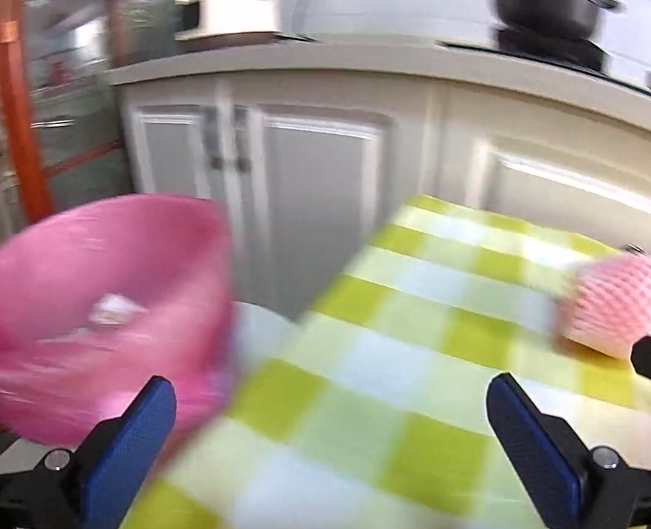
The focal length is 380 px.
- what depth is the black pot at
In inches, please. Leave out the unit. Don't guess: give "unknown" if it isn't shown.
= 17.2
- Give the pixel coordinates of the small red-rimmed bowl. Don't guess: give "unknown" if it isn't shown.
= unknown
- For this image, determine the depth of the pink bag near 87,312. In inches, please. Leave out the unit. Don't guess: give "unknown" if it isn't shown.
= 13.5
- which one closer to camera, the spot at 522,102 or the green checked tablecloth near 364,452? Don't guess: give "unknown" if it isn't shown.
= green checked tablecloth near 364,452
